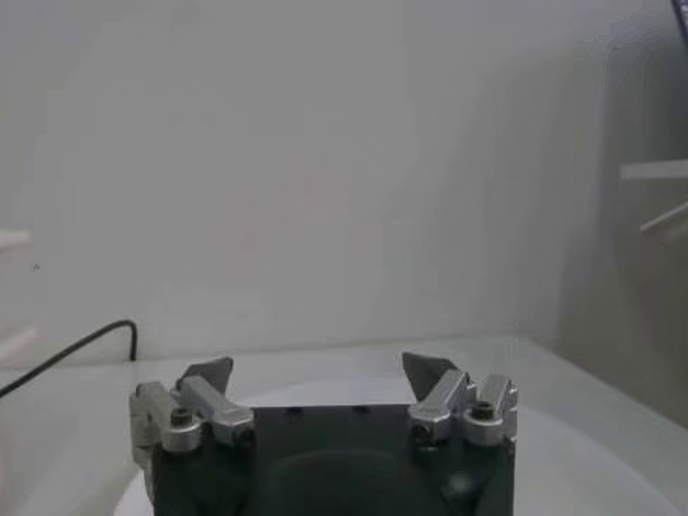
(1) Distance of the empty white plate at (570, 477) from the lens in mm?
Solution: The depth is 328 mm.
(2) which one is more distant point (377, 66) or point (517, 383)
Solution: Point (377, 66) sits farther back.
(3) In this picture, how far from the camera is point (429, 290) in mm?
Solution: Looks like 637 mm.
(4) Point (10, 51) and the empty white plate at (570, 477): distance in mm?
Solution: Around 694 mm, point to point.
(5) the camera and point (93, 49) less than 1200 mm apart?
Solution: yes
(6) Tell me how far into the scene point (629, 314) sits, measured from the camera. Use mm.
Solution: Close to 696 mm.
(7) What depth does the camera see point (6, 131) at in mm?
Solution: That's 517 mm.
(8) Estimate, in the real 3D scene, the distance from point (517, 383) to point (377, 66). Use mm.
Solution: About 409 mm.
